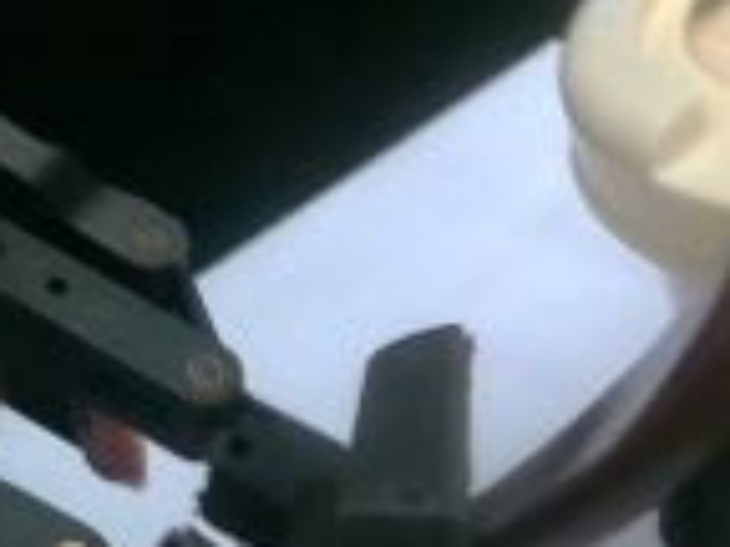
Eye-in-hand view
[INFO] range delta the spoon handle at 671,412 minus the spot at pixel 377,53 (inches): -49
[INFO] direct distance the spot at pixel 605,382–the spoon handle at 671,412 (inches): 12
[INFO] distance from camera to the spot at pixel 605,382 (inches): 15
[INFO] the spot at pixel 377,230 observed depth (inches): 21
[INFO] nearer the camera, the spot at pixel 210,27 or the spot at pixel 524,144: spot at pixel 524,144
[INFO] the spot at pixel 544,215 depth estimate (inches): 19
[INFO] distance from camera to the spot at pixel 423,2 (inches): 52
